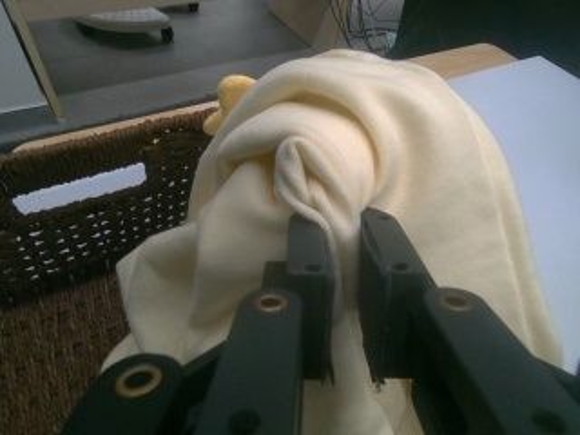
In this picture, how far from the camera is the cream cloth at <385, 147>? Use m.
About 0.114 meters.
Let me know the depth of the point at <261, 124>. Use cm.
Estimated at 10.1 centimeters.
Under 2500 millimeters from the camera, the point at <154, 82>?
Yep.
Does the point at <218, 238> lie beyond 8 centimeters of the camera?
Yep.
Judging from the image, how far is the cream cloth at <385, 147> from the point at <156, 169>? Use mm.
203 millimeters or so.
